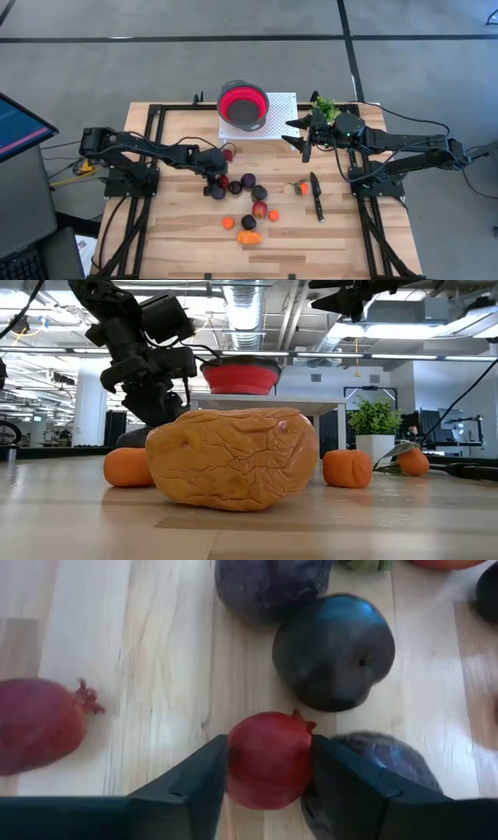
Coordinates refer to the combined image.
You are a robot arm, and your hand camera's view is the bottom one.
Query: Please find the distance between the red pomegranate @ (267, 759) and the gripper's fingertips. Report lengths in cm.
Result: My estimate: 0.7 cm.
